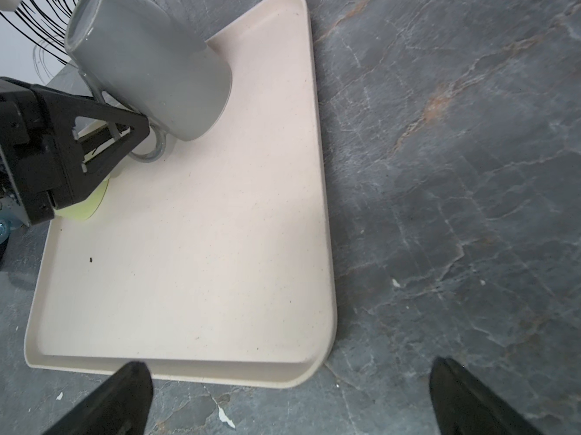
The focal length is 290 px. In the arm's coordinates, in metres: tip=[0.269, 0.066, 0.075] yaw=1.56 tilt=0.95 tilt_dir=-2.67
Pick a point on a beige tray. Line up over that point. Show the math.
Beige tray: at (197, 242)
Where the gripper would land: (363, 355)
Offset right in the image ≈ -0.131 m
Offset up in the image ≈ 0.069 m
Image right, in the arm's axes = (cos(yaw), sin(yaw)) = (cos(1.56), sin(1.56)) = (0.011, 1.000)
Image up, in the arm's axes = (-sin(yaw), cos(yaw)) = (-1.000, 0.011)
Move = offset right * image right + offset up * image up = -0.131 * (0.011, 1.000) + 0.069 * (-1.000, 0.011) = (-0.070, -0.130) m
Target = tip + move = (0.269, 0.066) + (-0.070, -0.130) = (0.199, -0.064) m
Length of the move = sqrt((-0.070)^2 + (-0.130)^2) = 0.148 m
Lined up already (within 0.02 m)? 0.148 >= 0.02, so no
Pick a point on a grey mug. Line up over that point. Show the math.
Grey mug: at (151, 62)
Where the gripper would land: (363, 355)
Offset right in the image ≈ -0.122 m
Offset up in the image ≈ 0.181 m
Image right, in the arm's axes = (cos(yaw), sin(yaw)) = (cos(1.56), sin(1.56)) = (0.011, 1.000)
Image up, in the arm's axes = (-sin(yaw), cos(yaw)) = (-1.000, 0.011)
Move = offset right * image right + offset up * image up = -0.122 * (0.011, 1.000) + 0.181 * (-1.000, 0.011) = (-0.182, -0.120) m
Target = tip + move = (0.269, 0.066) + (-0.182, -0.120) = (0.087, -0.054) m
Length of the move = sqrt((-0.182)^2 + (-0.120)^2) = 0.218 m
Lined up already (within 0.02 m)? 0.218 >= 0.02, so no
